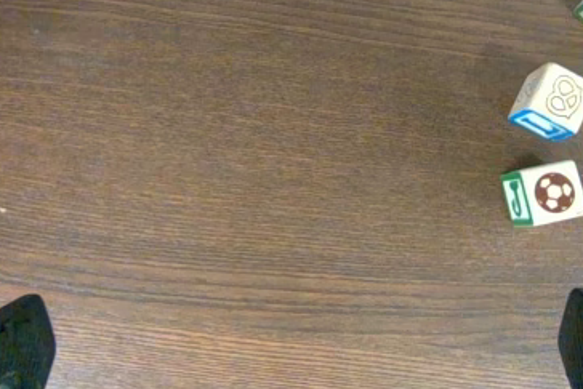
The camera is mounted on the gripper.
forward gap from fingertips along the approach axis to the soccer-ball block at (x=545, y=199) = 0.16m.
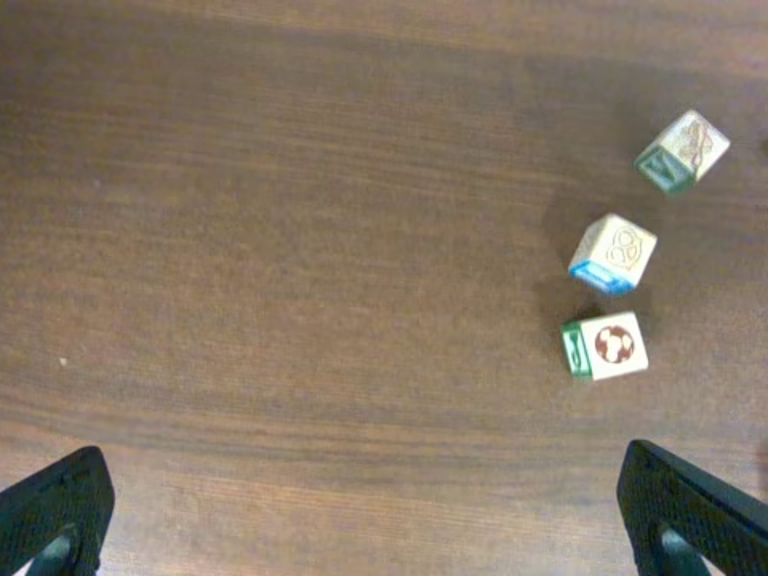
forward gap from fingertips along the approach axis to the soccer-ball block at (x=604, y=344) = 0.16m.
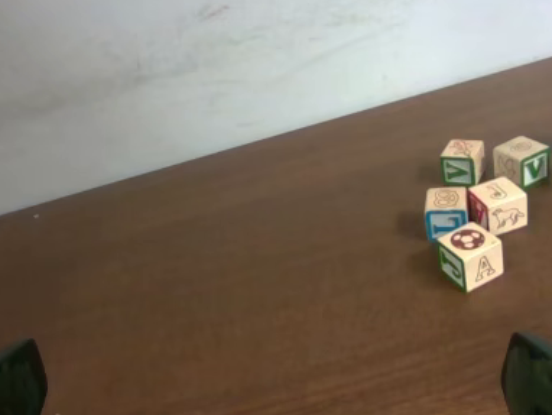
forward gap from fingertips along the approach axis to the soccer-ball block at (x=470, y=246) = 0.19m.
